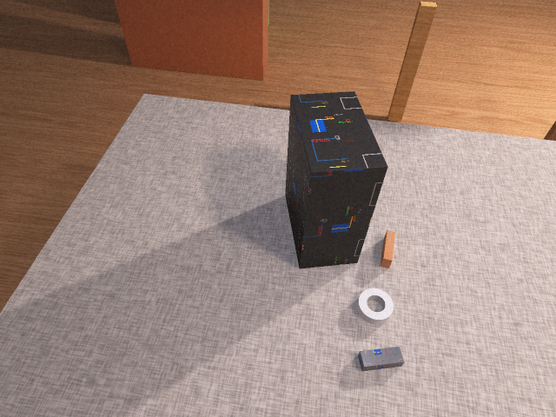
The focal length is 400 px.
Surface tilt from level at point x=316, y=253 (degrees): 90
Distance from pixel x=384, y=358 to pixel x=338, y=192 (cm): 27.3
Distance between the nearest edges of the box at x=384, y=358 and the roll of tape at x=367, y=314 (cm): 4.8
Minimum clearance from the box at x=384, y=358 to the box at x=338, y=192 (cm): 17.3
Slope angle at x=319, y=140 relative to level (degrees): 0
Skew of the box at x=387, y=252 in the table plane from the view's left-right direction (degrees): 74
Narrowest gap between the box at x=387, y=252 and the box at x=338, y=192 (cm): 4.3
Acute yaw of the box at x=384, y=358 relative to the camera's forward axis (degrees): 81
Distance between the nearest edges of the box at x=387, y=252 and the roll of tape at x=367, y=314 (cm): 6.0
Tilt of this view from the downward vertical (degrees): 40
